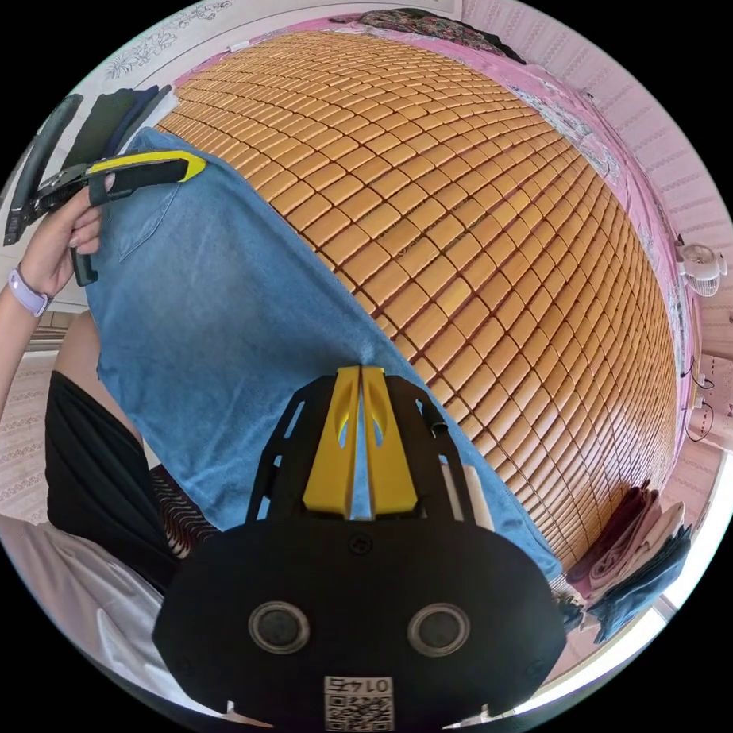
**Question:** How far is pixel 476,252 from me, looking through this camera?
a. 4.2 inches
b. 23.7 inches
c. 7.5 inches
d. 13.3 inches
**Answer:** c.

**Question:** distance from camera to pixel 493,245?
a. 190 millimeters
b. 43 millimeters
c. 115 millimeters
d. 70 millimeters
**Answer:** a.

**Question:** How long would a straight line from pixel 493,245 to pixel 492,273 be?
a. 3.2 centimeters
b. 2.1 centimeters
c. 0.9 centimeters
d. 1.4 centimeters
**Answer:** a.

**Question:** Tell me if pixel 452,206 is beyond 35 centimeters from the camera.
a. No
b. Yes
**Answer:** a.

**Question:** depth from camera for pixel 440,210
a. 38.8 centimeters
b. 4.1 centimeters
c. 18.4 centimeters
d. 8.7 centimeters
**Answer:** c.

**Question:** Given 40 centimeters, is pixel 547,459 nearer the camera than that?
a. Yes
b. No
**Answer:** a.

